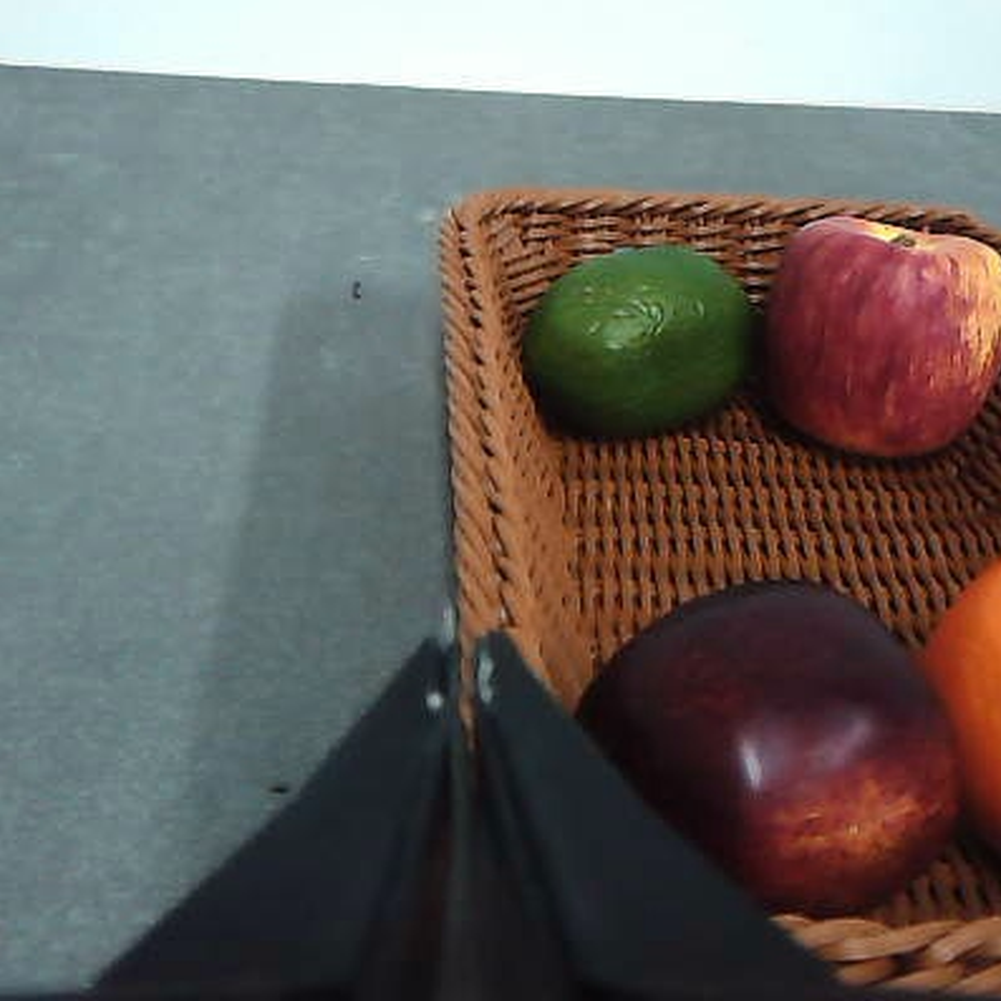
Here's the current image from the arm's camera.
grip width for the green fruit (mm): 71
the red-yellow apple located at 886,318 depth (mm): 328
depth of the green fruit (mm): 336
